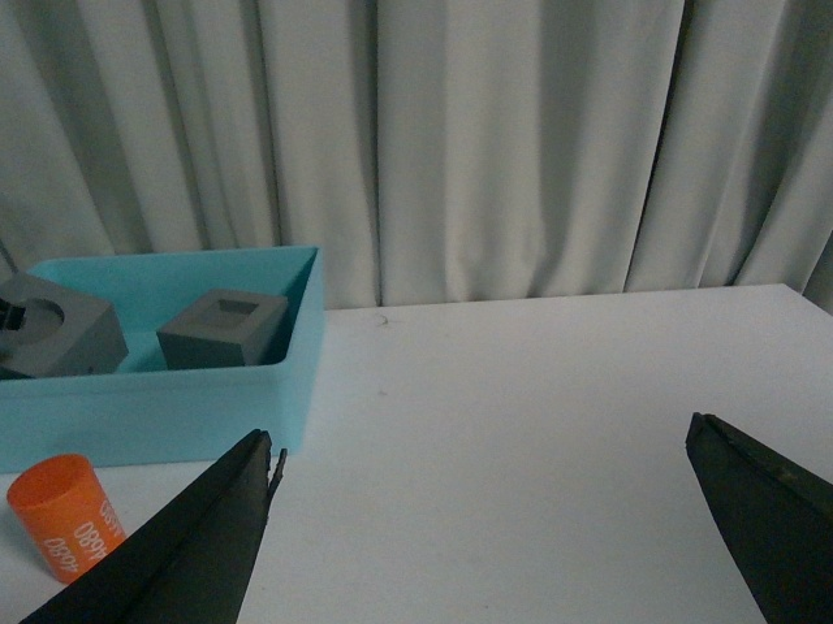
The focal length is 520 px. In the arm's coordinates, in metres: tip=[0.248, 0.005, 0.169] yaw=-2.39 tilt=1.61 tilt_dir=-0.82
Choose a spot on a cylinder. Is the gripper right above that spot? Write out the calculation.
Cylinder: pixel (63, 515)
Going straight down, the gripper lands: below the picture
Offset right in the picture ≈ -0.242 m
Offset up in the picture ≈ 0.156 m
Picture right, in the arm's axes = (cos(yaw), sin(yaw)) = (cos(-2.39), sin(-2.39)) = (-0.731, -0.683)
Picture up, in the arm's axes = (-sin(yaw), cos(yaw)) = (0.683, -0.731)
Move = offset right × picture right + offset up × picture up = -0.242 × (-0.731, -0.683) + 0.156 × (0.683, -0.731) = (0.283, 0.051) m
New position = tip + move = (0.248, 0.005) + (0.283, 0.051) = (0.531, 0.056) m
Distance to move = √(0.283² + 0.051²) = 0.288 m
Lined up (within 0.02 m)? 0.288 ≥ 0.02, so no
